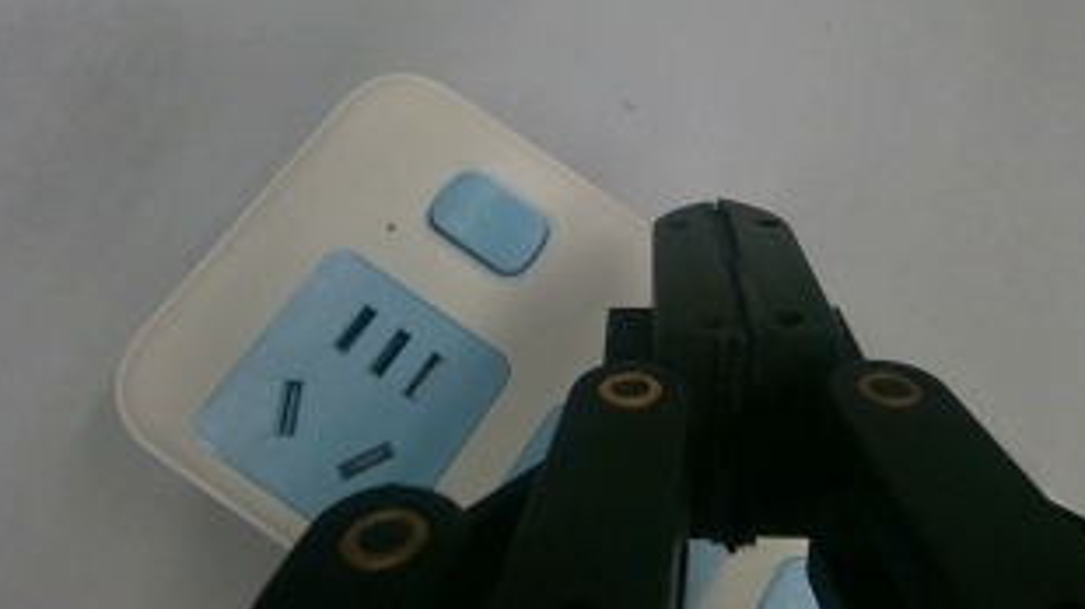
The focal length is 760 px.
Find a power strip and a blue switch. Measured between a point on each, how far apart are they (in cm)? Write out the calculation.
Power strip: pixel (362, 351), depth ≈ 11.6 cm
Blue switch: pixel (481, 215), depth ≈ 12.4 cm
Difference in the image plane ≈ 2.7 cm
Depth difference = 12.4 - 11.6 = 0.8 cm
Straight-line distance = √(difference in the image plane² + depth difference²) = √(2.7² + 0.8²) = 2.8 cm
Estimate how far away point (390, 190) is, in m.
0.12
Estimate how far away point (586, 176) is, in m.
0.16
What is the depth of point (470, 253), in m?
0.12
